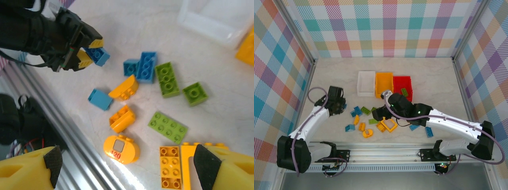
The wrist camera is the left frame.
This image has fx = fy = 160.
**Question:** open gripper how much for the green plate at pixel (167, 126)? Use a full sentence.
**Answer:** A grasp on the green plate at pixel (167, 126) requires a jaw opening of about 34 mm.

**Question:** What would the green plate at pixel (167, 126) measure tip to tip? Use a full sentence.
**Answer:** In the real world, the longest dimension of the green plate at pixel (167, 126) is about 63 mm.

